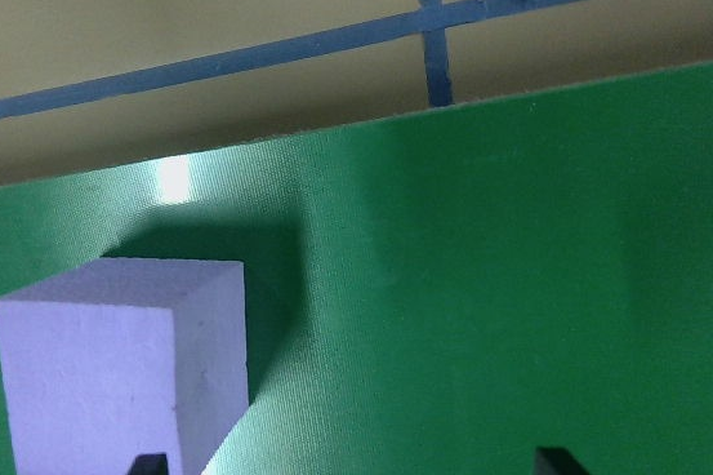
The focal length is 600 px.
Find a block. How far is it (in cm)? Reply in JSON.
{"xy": [124, 350], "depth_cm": 18.1}
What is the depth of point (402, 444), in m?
0.222
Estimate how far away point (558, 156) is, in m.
0.195
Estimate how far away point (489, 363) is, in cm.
21.1
